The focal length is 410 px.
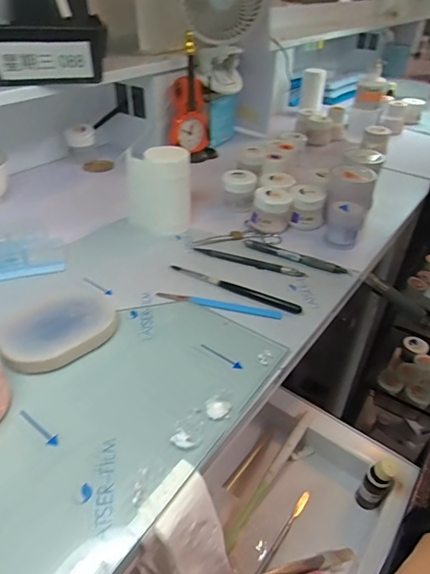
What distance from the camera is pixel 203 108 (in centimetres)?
75.4

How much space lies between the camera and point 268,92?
100.0cm

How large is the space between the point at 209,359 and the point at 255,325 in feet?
0.213

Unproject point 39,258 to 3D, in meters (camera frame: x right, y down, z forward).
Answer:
(-0.211, -0.034, 0.494)

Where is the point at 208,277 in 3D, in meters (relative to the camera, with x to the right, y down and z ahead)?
(-0.008, -0.011, 0.477)

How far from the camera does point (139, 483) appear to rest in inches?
11.21

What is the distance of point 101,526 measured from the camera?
266mm

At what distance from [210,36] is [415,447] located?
1088 mm

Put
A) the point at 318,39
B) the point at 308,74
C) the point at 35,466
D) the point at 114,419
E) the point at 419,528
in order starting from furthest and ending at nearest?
the point at 318,39 → the point at 308,74 → the point at 114,419 → the point at 35,466 → the point at 419,528

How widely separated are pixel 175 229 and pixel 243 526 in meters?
0.365

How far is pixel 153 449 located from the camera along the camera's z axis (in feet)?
1.000

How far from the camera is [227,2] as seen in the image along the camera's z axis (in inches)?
26.62

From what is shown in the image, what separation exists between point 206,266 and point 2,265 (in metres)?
0.239

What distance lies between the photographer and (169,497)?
280 millimetres

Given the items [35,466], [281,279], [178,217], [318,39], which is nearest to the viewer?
[35,466]

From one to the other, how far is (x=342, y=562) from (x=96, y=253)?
43.0cm

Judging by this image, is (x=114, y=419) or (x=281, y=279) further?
(x=281, y=279)

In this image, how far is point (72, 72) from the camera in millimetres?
535

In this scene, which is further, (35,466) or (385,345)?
(385,345)

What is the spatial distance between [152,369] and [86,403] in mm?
62

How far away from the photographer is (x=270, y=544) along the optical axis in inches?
16.56

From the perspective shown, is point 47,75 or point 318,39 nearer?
point 47,75

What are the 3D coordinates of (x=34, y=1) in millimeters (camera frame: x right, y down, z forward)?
(-220, -347, 498)
